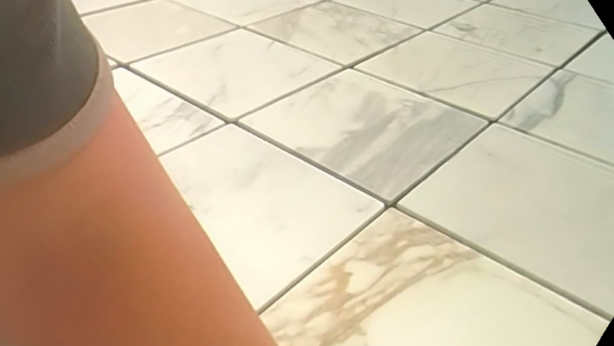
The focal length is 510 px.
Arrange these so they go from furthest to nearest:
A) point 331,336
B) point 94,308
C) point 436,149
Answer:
point 436,149, point 331,336, point 94,308

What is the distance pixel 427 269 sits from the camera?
0.579 meters

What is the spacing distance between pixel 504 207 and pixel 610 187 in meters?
0.187

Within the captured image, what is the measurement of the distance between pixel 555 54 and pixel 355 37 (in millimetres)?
443

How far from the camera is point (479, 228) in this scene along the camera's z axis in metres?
0.631

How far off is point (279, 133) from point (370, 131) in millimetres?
143

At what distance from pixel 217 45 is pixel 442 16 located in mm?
582

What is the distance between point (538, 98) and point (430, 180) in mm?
361

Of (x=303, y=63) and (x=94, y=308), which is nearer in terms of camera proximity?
(x=94, y=308)

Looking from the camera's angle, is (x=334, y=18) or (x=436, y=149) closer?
(x=436, y=149)

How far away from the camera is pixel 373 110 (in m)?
0.868

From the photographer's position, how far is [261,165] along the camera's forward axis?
28.53 inches

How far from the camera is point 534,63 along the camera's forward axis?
42.73 inches

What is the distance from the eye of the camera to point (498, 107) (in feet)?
2.922

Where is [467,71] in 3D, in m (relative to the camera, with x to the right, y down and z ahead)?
(0.312, -0.197, 0.996)

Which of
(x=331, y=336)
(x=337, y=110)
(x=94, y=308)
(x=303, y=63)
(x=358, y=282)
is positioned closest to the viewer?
(x=94, y=308)

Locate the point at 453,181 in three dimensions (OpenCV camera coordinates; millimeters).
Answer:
(203, 12, 708)

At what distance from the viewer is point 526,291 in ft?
1.843

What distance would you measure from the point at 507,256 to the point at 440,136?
257 mm

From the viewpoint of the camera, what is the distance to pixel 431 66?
1005 mm

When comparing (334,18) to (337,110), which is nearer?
(337,110)

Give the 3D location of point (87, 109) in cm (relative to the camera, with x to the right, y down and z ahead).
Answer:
(-6.9, -2.0, 15.8)

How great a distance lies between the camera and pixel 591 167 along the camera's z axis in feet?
2.559
